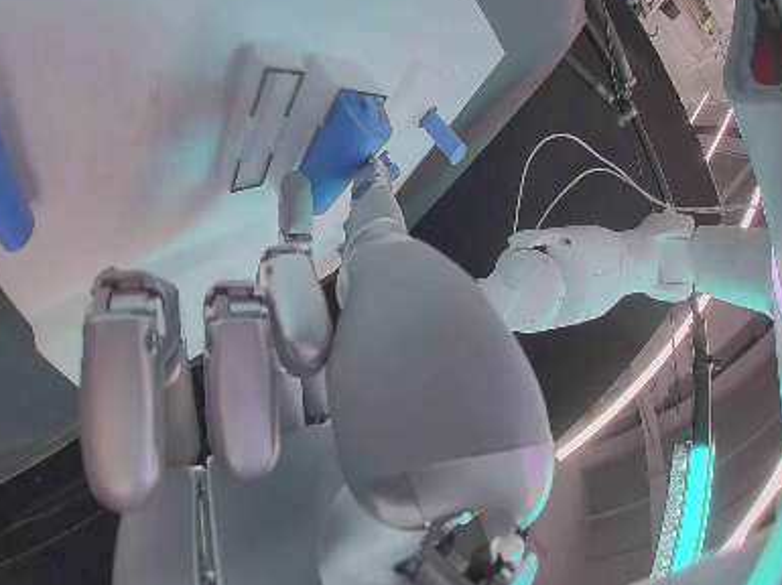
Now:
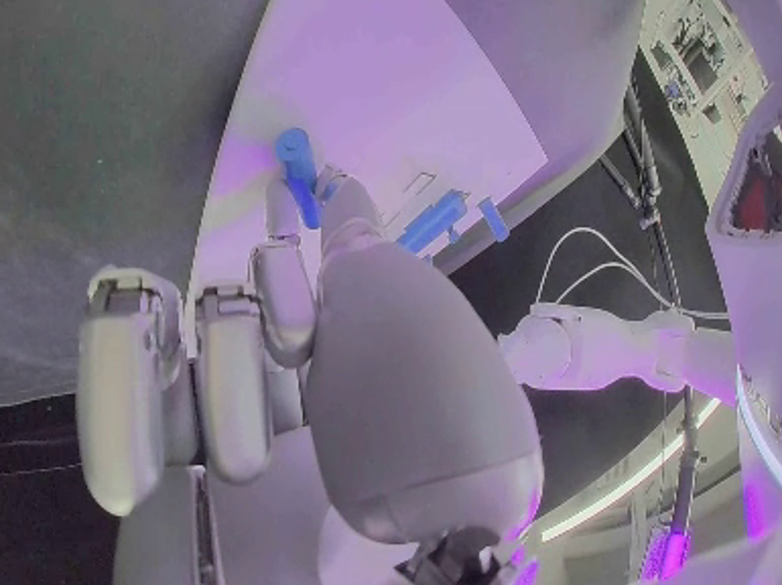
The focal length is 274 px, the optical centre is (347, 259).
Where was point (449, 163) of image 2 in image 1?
[343, 59]
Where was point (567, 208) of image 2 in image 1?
[536, 117]
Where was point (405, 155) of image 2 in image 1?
[238, 58]
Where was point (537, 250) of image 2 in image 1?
[508, 171]
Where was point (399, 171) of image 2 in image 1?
[243, 90]
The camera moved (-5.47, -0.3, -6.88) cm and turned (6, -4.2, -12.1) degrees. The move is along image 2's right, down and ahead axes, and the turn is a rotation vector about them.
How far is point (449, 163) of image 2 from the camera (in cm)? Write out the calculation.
In image 1: (343, 59)
Lens distortion: too large to triangulate
Estimated depth ≈ 19.0 cm
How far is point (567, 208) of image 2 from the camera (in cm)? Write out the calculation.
In image 1: (536, 117)
Lens distortion: too large to triangulate
Estimated depth ≈ 58.7 cm
